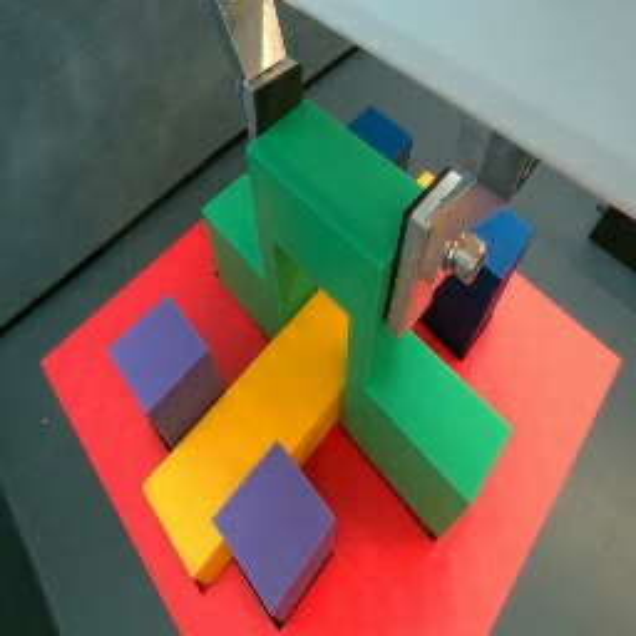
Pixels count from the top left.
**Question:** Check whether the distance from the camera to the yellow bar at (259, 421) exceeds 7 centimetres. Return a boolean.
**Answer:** True

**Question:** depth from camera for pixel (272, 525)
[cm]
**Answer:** 12.8

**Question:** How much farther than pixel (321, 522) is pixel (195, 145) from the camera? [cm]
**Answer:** 21.4

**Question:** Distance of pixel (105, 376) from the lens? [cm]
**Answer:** 21.3

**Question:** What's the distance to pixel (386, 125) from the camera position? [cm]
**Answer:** 20.8

